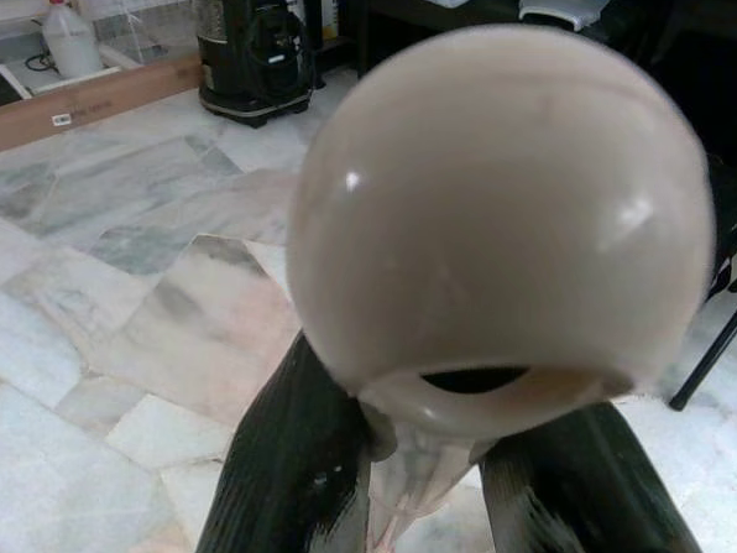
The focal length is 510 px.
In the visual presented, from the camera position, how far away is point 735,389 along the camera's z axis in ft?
2.998

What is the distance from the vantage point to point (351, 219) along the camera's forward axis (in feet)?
0.179

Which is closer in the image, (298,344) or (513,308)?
(513,308)

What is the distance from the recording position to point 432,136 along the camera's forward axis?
1.99 inches

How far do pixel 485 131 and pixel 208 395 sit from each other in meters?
0.899

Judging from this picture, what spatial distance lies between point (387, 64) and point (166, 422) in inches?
34.95

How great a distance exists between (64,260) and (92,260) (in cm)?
5.6

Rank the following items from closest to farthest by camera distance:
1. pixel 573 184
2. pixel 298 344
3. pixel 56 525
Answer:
1. pixel 573 184
2. pixel 298 344
3. pixel 56 525

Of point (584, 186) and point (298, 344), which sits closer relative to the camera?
point (584, 186)

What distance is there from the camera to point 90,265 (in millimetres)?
1086

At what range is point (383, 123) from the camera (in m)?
0.054

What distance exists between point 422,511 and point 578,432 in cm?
5.5

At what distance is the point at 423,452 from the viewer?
7.4cm

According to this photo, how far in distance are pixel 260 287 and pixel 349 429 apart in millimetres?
1017

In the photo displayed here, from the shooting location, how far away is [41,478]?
2.530ft

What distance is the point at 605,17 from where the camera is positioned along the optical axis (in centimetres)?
99.8

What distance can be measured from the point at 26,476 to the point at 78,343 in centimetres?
24.8

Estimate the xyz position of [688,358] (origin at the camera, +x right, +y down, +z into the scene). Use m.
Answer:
(0.622, 0.159, 0.962)

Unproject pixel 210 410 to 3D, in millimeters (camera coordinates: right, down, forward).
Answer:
(-265, 225, 853)

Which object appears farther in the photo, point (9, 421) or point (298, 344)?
point (9, 421)

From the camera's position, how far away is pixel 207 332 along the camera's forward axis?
96.8 centimetres

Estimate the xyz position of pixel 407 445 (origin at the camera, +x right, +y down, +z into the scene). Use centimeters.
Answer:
(0.6, 2.5, 7.4)

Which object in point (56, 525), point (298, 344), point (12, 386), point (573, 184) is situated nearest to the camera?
point (573, 184)
